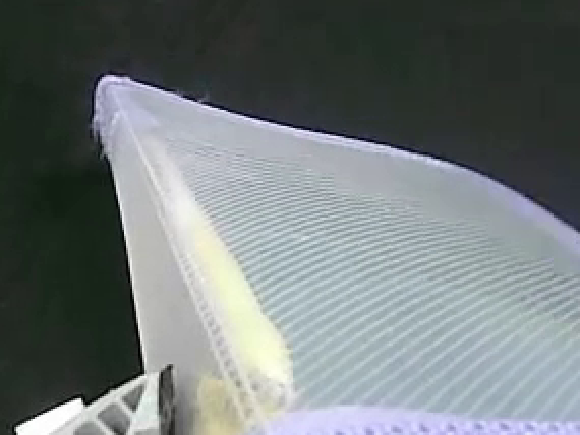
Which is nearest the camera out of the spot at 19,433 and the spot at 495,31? Going with the spot at 19,433.
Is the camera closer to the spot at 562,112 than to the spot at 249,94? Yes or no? No.
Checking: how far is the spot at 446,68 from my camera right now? 0.381 metres from the camera.
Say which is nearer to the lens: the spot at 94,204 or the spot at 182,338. Pretty sure it's the spot at 182,338.
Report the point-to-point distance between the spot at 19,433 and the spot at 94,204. My estimate is 0.078 metres.
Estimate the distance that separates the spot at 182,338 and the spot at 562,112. 0.291 metres or so.
